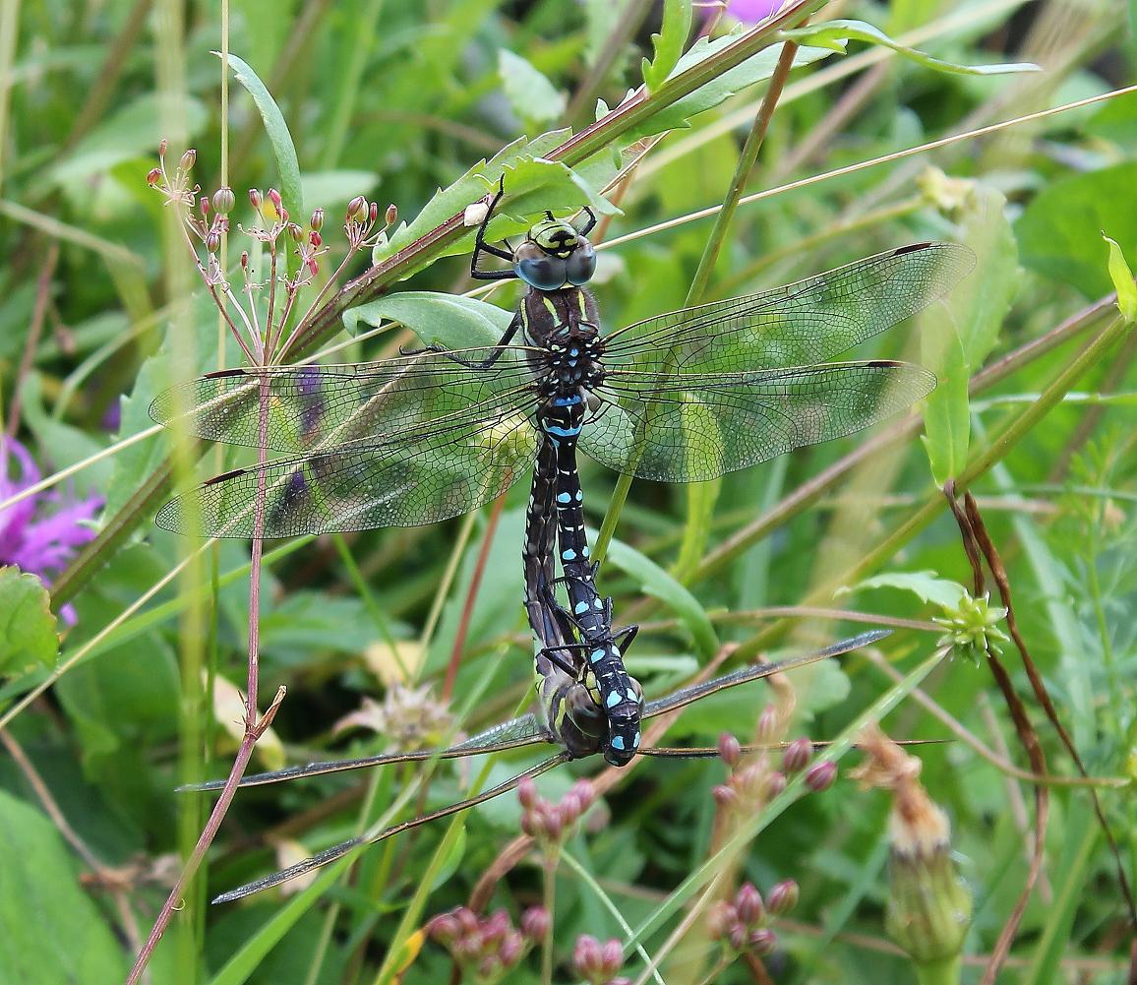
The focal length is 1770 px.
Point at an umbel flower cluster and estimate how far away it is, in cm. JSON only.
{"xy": [271, 250], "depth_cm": 18.4}
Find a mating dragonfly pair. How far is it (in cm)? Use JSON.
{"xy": [544, 421], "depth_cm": 22.1}
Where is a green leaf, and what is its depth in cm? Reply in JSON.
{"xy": [878, 36], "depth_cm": 17.1}
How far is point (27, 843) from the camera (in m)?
0.21
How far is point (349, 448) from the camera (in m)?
0.20
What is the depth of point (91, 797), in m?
0.25
